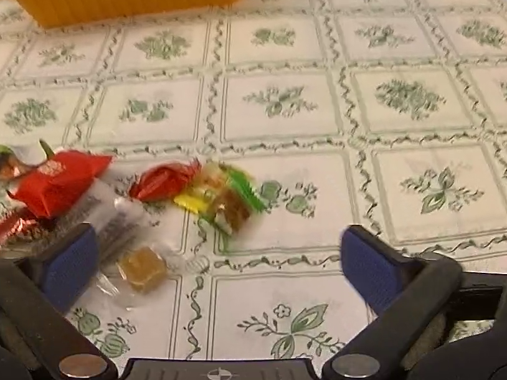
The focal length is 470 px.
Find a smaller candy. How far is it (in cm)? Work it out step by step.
Pixel: (145, 270)
Edge pixels: (127, 253), (159, 284)
Apparent size = √((159 - 127)² + (284 - 253)²) = 45 px
True size ≈ 2.4 cm
Depth = focal length · true size / apparent size = 470 · 2.4 / 45 = 25.1 cm
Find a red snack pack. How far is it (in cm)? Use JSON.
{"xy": [52, 188], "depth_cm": 26.4}
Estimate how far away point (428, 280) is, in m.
0.079
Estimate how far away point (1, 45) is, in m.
0.452
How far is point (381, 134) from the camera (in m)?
0.305
